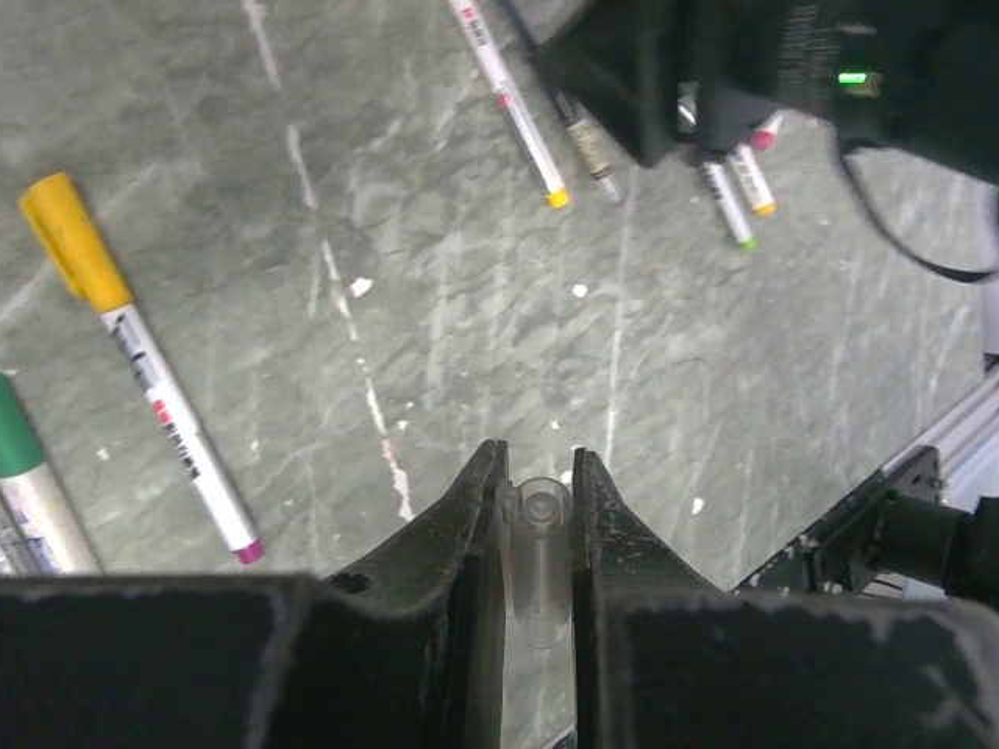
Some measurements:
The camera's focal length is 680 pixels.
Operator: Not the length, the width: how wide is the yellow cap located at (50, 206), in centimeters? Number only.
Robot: 1.6
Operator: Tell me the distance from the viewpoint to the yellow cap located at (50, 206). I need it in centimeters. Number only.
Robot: 19.8
